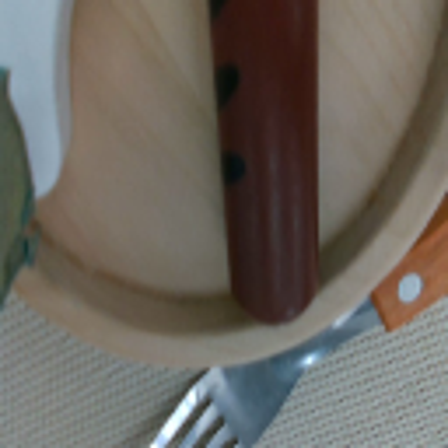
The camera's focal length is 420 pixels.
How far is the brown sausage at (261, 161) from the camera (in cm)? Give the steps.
Actual size: about 1.8 cm
Edges: (222, 161), (316, 161)
Size in pixels = 316 - 222 = 94 px
Depth = focal length * actual size / size in pixels = 420 * 1.8 / 94 = 8.0 cm
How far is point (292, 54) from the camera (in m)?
0.07
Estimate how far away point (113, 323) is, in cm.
9.4
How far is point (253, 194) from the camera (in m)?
0.08
